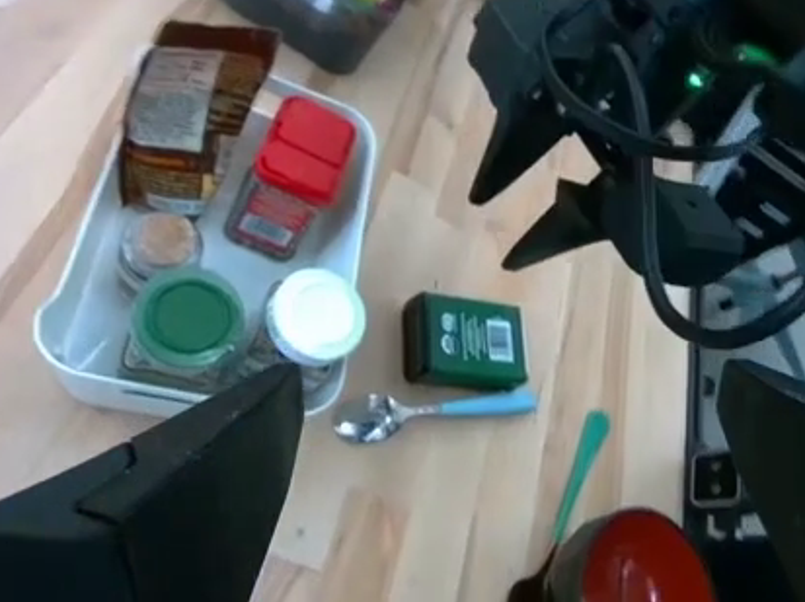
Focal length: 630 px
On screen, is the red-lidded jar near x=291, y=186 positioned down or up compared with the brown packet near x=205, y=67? Down
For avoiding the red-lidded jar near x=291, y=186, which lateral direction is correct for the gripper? Right
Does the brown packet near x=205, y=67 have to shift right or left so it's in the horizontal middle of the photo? Right
